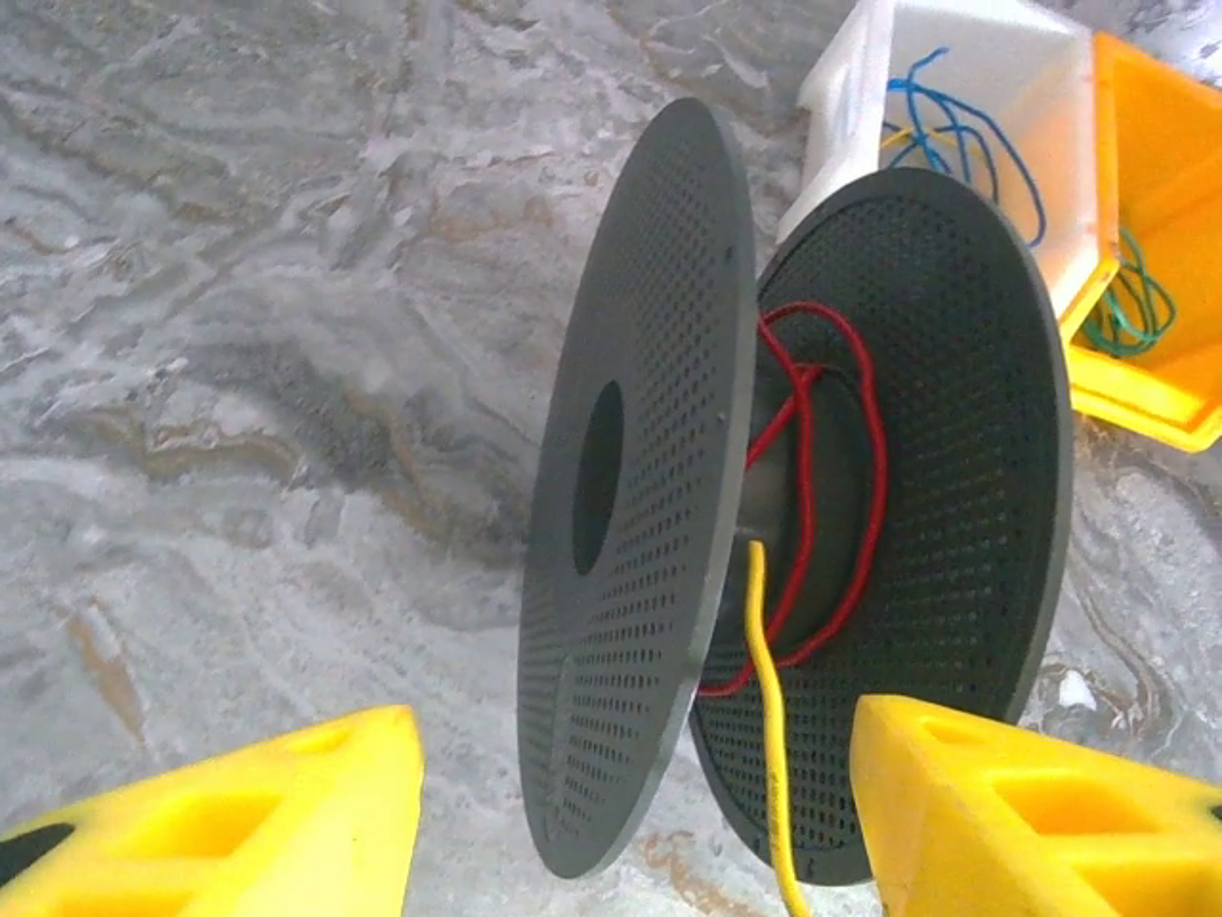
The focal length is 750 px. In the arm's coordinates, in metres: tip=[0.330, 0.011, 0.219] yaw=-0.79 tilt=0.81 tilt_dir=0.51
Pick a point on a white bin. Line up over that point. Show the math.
White bin: at (1020, 62)
Going straight down, the gripper lands at: (479, 723)
Gap right in the picture ≈ 0.245 m
Gap up in the picture ≈ 0.318 m
Picture right, in the arm's axes = (cos(yaw), sin(yaw)) = (cos(-0.79), sin(-0.79)) = (0.704, -0.710)
Picture up, in the arm's axes = (-sin(yaw), cos(yaw)) = (0.710, 0.704)
Move = gap right × picture right + gap up × picture up = 0.245 × (0.704, -0.710) + 0.318 × (0.710, 0.704) = (0.398, 0.050) m
Target = tip + move = (0.330, 0.011) + (0.398, 0.050) = (0.728, 0.061) m
Distance to move = √(0.398² + 0.050²) = 0.401 m
Lined up before moving (within 0.02 m)? 0.401 ≥ 0.02, so no
